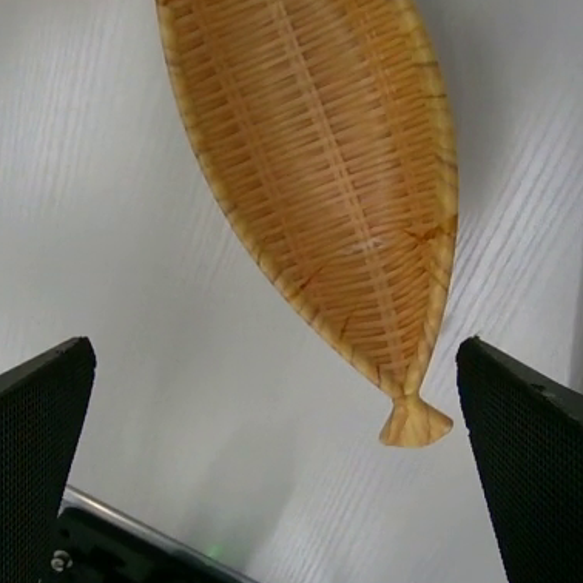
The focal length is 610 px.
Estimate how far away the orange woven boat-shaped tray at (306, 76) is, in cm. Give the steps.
Real span ≈ 10.3 cm
Edges: (213, 190), (449, 119)
Span in pixels = √((449 - 213)² + (190 - 119)²) = 246 px
Depth = focal length · real span / span in pixels = 610 · 10.3 / 246 = 25.5 cm
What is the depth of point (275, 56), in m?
0.265
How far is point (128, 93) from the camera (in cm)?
29.4
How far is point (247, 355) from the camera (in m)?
0.324
